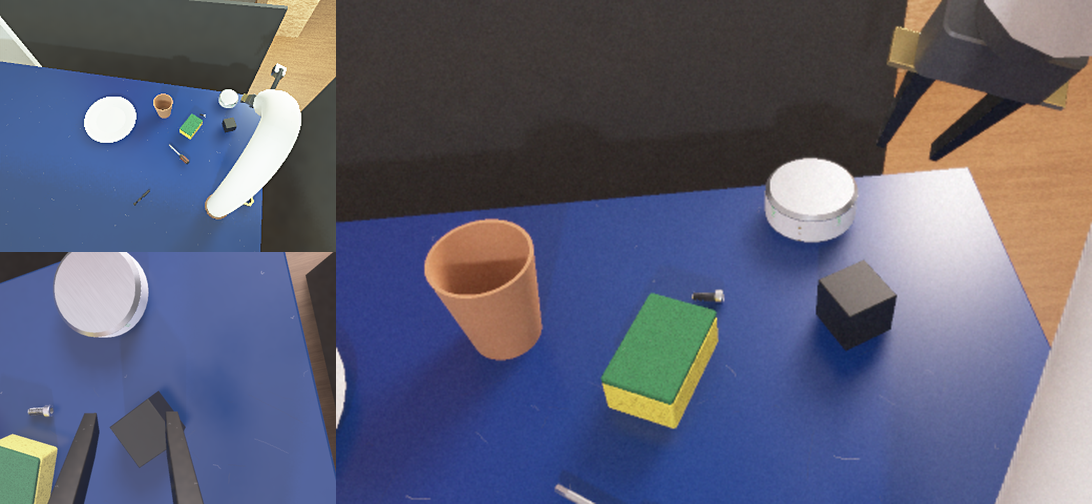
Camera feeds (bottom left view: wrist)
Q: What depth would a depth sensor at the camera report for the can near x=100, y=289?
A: ~11.0 in
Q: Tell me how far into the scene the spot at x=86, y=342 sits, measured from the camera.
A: ~12.8 in
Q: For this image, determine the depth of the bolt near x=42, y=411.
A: ~13.1 in
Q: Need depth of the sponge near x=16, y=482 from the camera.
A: ~12.4 in
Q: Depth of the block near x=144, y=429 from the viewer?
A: ~10.9 in
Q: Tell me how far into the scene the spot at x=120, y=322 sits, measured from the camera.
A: ~11.0 in
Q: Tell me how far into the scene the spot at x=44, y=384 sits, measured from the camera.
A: ~13.3 in
